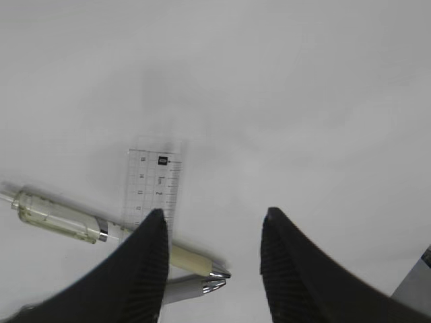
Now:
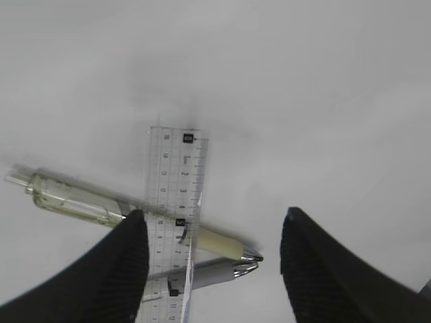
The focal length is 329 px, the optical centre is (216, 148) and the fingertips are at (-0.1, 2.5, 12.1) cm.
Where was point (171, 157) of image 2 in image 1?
[147, 177]
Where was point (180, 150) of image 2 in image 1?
[155, 171]
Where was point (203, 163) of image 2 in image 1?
[176, 183]
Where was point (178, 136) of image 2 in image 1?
[153, 158]
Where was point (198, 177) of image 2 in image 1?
[171, 196]
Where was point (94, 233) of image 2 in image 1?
[73, 249]
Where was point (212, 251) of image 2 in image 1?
[183, 267]
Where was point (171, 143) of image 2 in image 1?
[147, 165]
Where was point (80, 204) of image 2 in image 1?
[61, 220]
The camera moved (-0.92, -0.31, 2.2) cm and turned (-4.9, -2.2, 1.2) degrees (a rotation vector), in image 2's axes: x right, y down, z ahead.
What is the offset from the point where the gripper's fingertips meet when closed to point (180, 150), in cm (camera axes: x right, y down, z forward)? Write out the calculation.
Match in image 1: (155, 171)
Lens distortion: small
Corrected for the turn = (155, 171) rotated by (4.9, 2.2, -1.2) degrees = (168, 144)
Disparity in x = 168 - 180 = -12 px
Pixels from centre = 168 - 216 = -48 px
Depth = (focal length · move right - pixels from centre · move ahead) / disparity = (329 · (-0.92) - (-48) · 2.2) / (-12) = (-302.68 - (-105.6)) / (-12) = -197.08 / (-12) = 16.4 cm
Right of the camera = (x - centre x) · depth / focal length = (180 - 216) · 16.4 / 329 = -1.8 cm
Down from the camera = (y - centre y) · depth / focal length = (150 - 148) · 16.4 / 329 = 0.1 cm
Offset = (right, down, depth) - fingertips = (-1.8, 0.1, 16.4) - (-0.1, 2.5, 12.1) = (-1.7, -2.4, 4.3) cm
Is that point where the fingertips would close? no
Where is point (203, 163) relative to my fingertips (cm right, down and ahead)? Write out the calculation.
Match in image 1: (176, 183)
Lens distortion: small
Corrected for the turn = (176, 183) rotated by (4.9, 2.2, -1.2) degrees = (189, 155)
Disparity in x = 189 - 203 = -14 px
Pixels from centre = 189 - 216 = -27 px
Depth = (focal length · move right - pixels from centre · move ahead) / disparity = (329 · (-0.92) - (-27) · 2.2) / (-14) = (-302.68 - (-59.4)) / (-14) = -243.28 / (-14) = 17.4 cm
Right of the camera = (x - centre x) · depth / focal length = (203 - 216) · 17.4 / 329 = -0.7 cm
Down from the camera = (y - centre y) · depth / focal length = (163 - 148) · 17.4 / 329 = 0.8 cm
Offset = (right, down, depth) - fingertips = (-0.7, 0.8, 17.4) - (-0.1, 2.5, 12.1) = (-0.6, -1.7, 5.3) cm
Is that point where the fingertips would close? no
